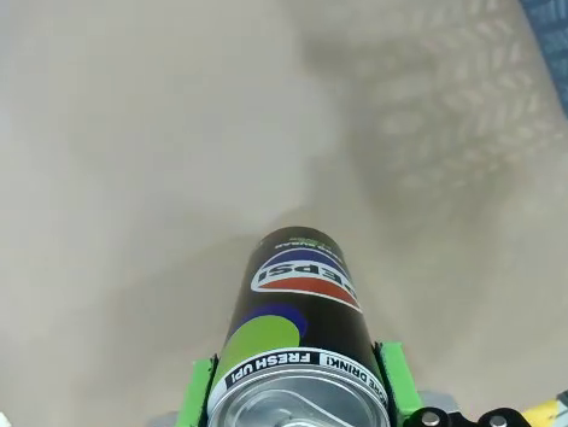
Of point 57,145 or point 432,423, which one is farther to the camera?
point 57,145

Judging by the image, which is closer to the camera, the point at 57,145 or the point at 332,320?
the point at 332,320

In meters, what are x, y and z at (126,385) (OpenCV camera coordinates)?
(-0.120, 0.129, 0.299)

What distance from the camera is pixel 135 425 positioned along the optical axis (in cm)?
30.7

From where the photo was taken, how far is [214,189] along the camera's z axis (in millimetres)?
262

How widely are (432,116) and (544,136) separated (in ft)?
0.258

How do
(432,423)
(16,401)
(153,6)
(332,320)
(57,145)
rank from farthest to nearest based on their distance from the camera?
(16,401) > (57,145) > (153,6) > (332,320) > (432,423)

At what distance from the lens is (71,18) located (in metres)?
0.241

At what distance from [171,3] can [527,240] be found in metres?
0.270

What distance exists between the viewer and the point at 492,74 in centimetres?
23.7

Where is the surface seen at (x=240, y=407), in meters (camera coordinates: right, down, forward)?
(-0.012, 0.053, 0.111)

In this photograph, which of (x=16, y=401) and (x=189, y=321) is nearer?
(x=189, y=321)

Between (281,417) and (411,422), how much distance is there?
0.035 m

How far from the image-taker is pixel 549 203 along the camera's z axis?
0.252 meters

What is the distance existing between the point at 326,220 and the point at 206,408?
159mm

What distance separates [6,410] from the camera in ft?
1.041

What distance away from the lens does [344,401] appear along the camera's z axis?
4.28 inches

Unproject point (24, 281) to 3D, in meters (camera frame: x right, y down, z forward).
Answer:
(-0.193, 0.049, 0.284)

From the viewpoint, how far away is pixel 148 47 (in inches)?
9.63

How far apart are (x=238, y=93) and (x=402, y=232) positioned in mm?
129

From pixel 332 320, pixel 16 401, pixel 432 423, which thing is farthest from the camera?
pixel 16 401

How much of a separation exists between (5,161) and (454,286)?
1.046 ft

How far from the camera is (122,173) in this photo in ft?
0.861
